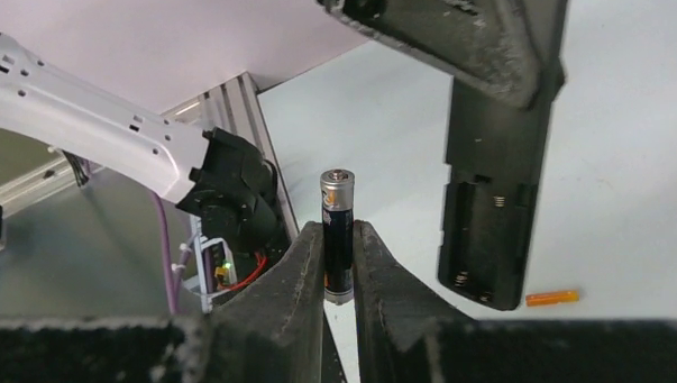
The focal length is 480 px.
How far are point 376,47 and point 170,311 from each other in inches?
17.86

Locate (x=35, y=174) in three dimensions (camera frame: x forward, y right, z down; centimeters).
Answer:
(78.6, -49.7, -2.8)

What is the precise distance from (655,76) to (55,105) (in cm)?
59.6

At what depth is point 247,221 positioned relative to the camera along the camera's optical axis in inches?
19.36

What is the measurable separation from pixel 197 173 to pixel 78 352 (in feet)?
1.407

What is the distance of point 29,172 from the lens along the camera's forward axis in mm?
826

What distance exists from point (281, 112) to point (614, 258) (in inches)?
17.90

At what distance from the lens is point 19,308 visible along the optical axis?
643mm

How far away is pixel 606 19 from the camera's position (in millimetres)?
590

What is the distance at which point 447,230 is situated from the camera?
0.662 feet

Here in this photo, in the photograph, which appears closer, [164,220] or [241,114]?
[164,220]

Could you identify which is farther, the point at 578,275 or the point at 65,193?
the point at 65,193

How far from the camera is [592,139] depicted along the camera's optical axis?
0.505 metres

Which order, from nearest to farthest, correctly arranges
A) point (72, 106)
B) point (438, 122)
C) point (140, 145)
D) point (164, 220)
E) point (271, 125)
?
point (72, 106) → point (140, 145) → point (438, 122) → point (164, 220) → point (271, 125)

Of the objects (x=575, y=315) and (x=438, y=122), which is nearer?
(x=575, y=315)

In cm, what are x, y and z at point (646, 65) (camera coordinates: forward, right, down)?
(53.4, 34.6, -14.2)

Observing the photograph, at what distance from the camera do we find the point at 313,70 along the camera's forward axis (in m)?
0.723

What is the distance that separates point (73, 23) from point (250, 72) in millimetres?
257

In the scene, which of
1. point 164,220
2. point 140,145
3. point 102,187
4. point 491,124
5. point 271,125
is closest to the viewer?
point 491,124

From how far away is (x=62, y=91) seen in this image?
0.396m

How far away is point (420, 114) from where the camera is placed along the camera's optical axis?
60.2cm

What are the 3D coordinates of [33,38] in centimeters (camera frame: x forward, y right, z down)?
(63.5, -40.9, -20.4)

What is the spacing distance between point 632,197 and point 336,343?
31.7 centimetres
